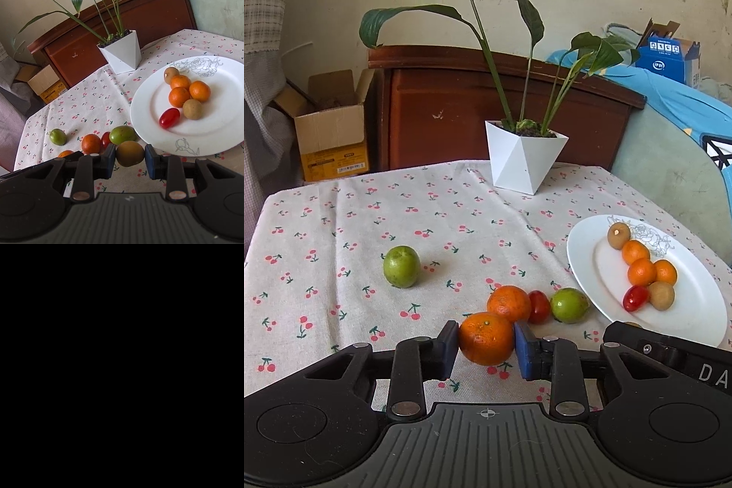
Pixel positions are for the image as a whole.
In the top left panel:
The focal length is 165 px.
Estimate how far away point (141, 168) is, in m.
0.186
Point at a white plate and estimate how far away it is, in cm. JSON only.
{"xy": [230, 115], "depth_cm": 17.7}
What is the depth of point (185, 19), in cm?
43.4
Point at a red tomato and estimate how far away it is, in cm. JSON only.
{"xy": [169, 117], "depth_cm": 20.1}
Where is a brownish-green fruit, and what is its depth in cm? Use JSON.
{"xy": [130, 153], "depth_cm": 13.2}
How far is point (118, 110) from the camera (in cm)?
28.7
